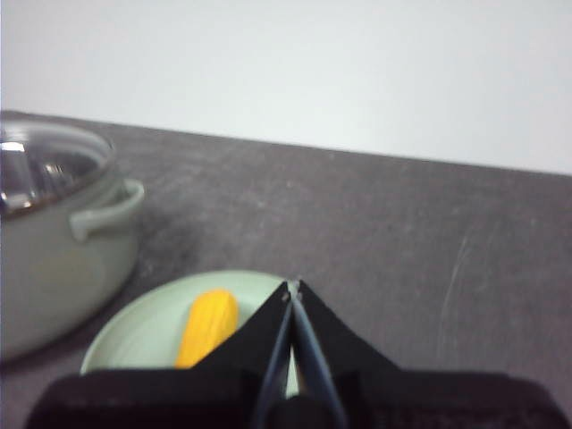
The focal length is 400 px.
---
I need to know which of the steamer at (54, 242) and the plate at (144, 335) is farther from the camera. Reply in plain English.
The plate is the more distant one.
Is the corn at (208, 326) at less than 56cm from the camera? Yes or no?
yes
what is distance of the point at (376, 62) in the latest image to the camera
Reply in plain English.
72.7cm from the camera.
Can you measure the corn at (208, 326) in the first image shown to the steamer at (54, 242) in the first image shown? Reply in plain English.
13.2cm
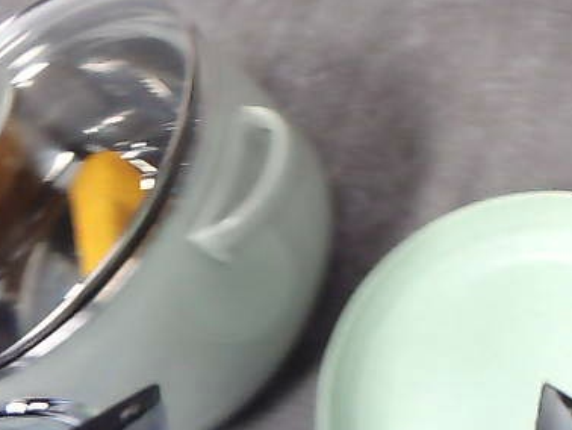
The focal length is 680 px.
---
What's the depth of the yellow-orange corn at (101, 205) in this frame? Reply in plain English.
41.0cm, roughly.
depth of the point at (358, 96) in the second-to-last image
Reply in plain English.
Looks like 76.3cm.
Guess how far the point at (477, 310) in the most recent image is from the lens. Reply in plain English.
Close to 33.8cm.
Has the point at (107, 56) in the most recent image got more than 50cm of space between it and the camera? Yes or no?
no
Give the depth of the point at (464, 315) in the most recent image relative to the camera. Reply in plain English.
About 34.1cm.
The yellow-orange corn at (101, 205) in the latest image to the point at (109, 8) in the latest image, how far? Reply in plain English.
The distance is about 11.0cm.
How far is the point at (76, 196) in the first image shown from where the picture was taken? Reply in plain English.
Around 31.6cm.
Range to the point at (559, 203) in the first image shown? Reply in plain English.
The depth is 60.9cm.
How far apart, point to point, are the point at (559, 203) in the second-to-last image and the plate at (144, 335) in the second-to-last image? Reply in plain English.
It comes to 60.1cm.
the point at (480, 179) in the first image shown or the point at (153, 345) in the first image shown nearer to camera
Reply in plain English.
The point at (153, 345) in the first image shown is closer to the camera.
